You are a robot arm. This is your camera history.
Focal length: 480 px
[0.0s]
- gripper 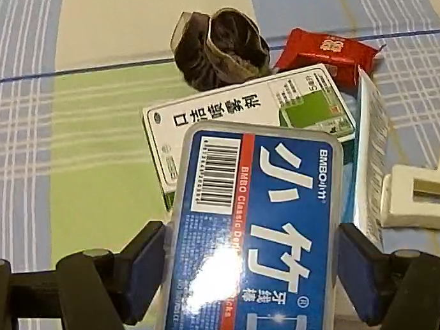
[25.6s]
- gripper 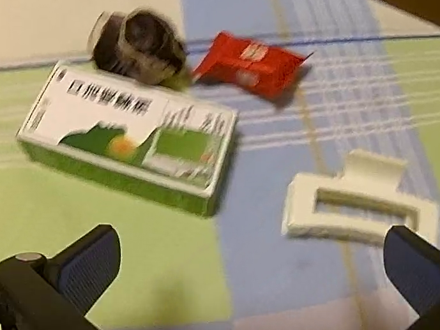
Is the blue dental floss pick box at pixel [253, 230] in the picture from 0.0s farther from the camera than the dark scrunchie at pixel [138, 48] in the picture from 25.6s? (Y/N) N
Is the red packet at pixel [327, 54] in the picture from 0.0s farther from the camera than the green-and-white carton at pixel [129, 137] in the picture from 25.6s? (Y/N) Y
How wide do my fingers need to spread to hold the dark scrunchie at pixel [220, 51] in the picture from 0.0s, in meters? 0.058 metres
